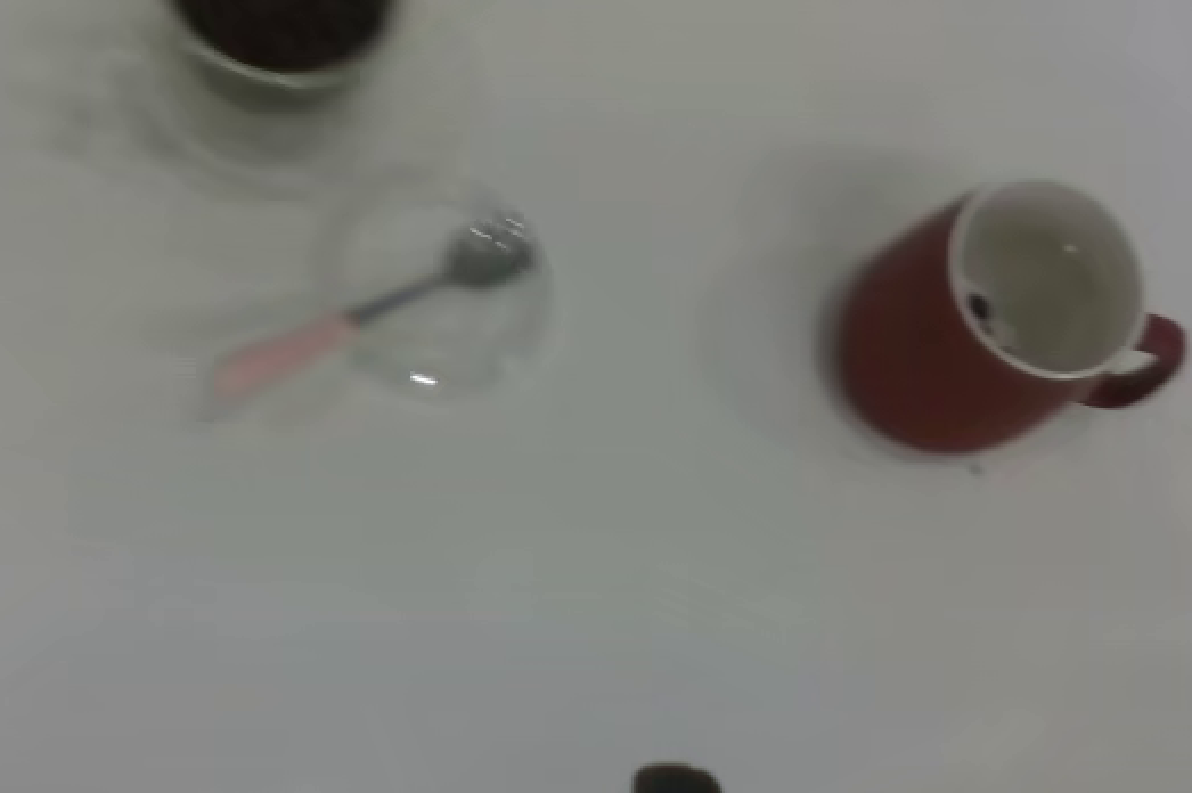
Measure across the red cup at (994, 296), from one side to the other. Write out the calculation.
Actual size ≈ 8.6 cm
Edges: (965, 196), (1032, 425)
Apparent size = sqrt((1032 - 965)^2 + (425 - 196)^2) = 239 px
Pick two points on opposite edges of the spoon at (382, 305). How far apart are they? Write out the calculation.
Actual size ≈ 13.8 cm
Edges: (212, 391), (528, 233)
Apparent size = sqrt((528 - 212)^2 + (391 - 233)^2) = 353 px
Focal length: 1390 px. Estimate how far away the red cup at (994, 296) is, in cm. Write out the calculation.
Distance from the camera = focal length * actual size / apparent size = 1390 * 8.6 / 239 = 50.0 cm
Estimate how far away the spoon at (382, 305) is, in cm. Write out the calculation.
Distance from the camera = focal length * actual size / apparent size = 1390 * 13.8 / 353 = 54.3 cm
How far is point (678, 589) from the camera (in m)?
0.530
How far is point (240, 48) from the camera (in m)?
0.459
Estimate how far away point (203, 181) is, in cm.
52.0
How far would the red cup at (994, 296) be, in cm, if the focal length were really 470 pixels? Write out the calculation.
Distance from the camera = focal length * actual size / apparent size = 470 * 8.6 / 239 = 16.9 cm
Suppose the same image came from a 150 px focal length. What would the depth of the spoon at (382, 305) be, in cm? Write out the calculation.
Distance from the camera = focal length * actual size / apparent size = 150 * 13.8 / 353 = 5.9 cm
